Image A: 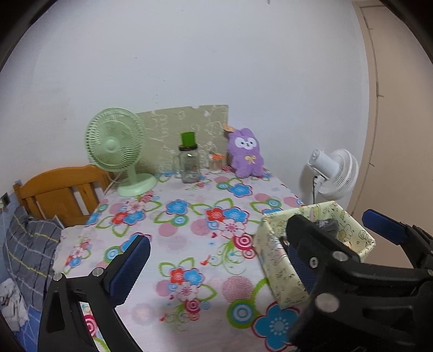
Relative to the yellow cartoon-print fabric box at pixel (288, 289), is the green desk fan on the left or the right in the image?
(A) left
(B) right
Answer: (A) left
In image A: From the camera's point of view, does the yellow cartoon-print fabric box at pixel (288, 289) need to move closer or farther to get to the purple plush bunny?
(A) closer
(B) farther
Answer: (B) farther
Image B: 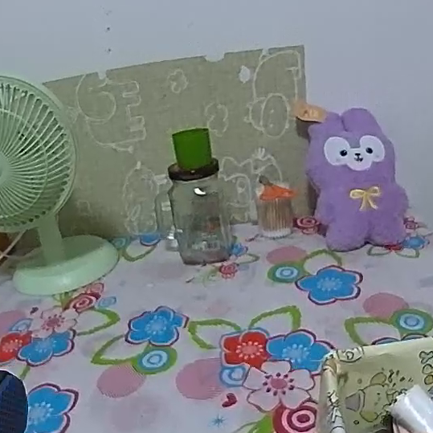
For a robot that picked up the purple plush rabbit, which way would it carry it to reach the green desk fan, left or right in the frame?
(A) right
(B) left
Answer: (B) left
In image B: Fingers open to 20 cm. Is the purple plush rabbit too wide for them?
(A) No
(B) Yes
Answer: (A) No
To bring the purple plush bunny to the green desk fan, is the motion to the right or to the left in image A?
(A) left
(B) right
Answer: (A) left
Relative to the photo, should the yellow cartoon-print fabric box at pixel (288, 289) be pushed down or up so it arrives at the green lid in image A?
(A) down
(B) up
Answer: (B) up
